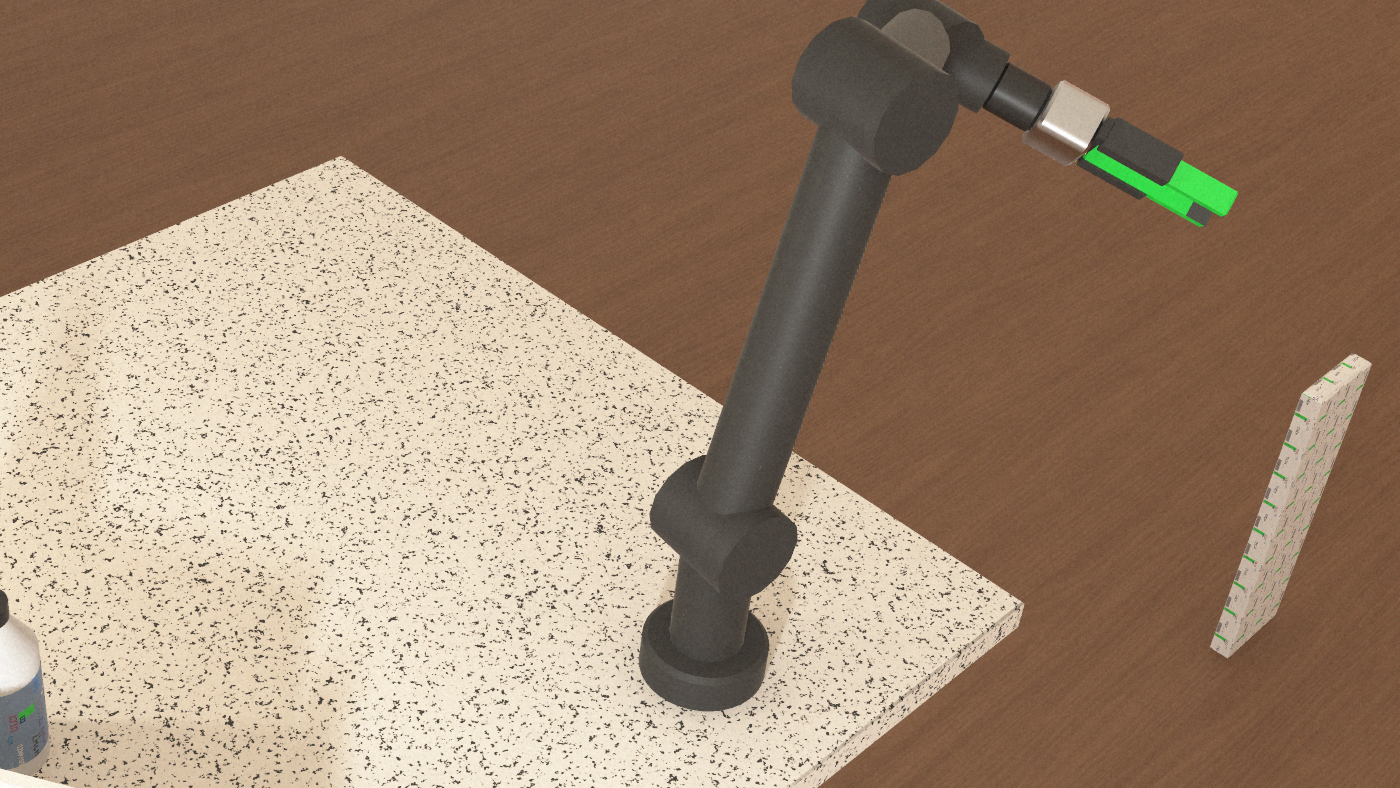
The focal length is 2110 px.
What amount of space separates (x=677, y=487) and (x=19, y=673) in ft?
1.502

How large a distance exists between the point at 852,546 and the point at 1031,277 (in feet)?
6.851

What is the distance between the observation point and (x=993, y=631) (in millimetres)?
1666

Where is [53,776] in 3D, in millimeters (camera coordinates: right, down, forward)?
(-442, 261, 1440)

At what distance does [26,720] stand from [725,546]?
48.3cm

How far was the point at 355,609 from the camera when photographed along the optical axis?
1.598 meters

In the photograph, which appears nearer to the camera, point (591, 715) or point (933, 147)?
point (933, 147)

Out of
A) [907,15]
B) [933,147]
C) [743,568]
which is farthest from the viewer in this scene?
[907,15]

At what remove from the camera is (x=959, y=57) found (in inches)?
66.28

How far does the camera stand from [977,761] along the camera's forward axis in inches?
110.19

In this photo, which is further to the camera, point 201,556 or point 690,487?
point 201,556

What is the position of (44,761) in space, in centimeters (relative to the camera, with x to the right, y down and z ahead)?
(-45.0, 25.2, 144.7)

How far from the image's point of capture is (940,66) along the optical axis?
1558 millimetres

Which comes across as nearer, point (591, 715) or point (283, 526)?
point (591, 715)

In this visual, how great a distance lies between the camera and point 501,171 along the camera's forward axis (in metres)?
3.809

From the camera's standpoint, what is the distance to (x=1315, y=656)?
119.40 inches

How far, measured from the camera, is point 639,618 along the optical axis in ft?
5.329

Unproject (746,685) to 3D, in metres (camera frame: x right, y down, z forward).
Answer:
(0.034, 0.214, 1.549)

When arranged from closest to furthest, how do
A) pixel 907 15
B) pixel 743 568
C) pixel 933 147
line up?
pixel 933 147 < pixel 743 568 < pixel 907 15

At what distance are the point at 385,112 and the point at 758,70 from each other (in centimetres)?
76.6

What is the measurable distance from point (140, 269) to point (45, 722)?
584 mm

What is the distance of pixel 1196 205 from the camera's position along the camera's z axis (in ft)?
5.702

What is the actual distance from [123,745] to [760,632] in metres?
0.464
